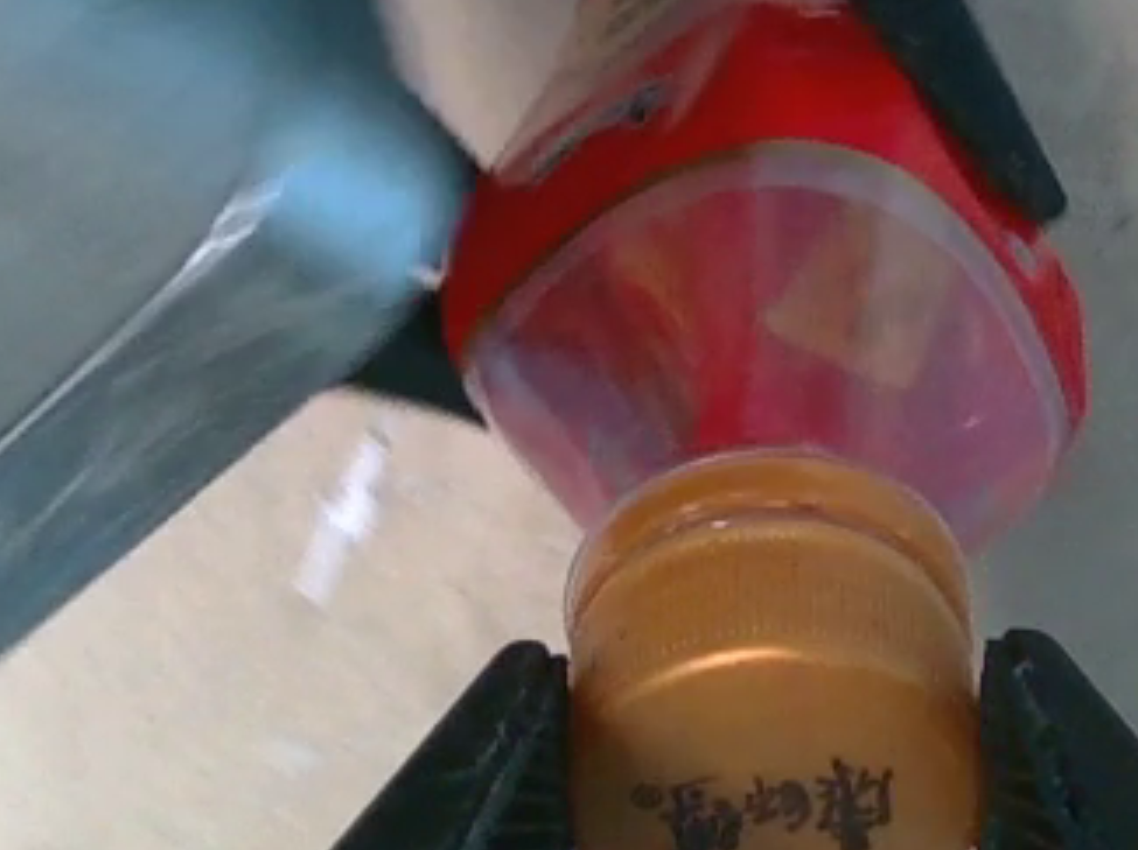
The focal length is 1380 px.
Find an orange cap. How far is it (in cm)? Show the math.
Position in the image: (775, 757)
Edge pixels: (572, 701), (975, 701)
Apparent size = 975 - 572 = 403 px
True size ~ 2.5 cm
Depth = focal length * true size / apparent size = 1380 * 2.5 / 403 = 8.6 cm
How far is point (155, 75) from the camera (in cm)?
4.9
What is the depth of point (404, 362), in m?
0.139
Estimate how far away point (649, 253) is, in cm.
12.0
